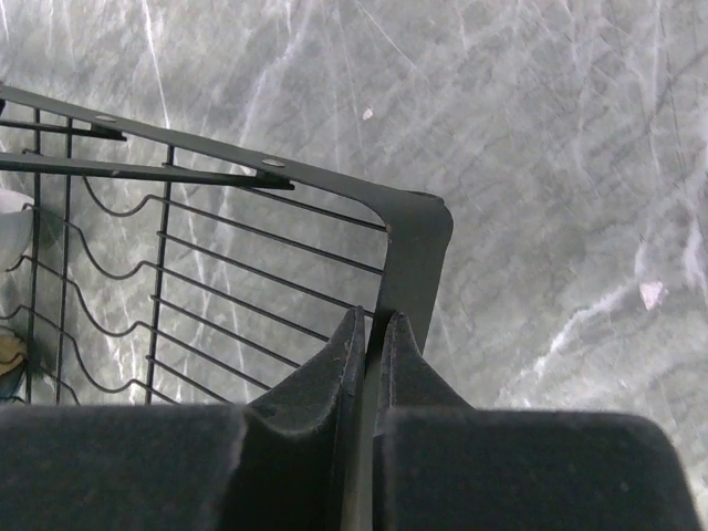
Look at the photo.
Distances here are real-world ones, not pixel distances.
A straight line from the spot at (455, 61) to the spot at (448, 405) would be 6.0 inches long.
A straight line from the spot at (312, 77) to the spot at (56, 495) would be 8.6 inches long.
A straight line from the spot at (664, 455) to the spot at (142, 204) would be 12.3 inches long.
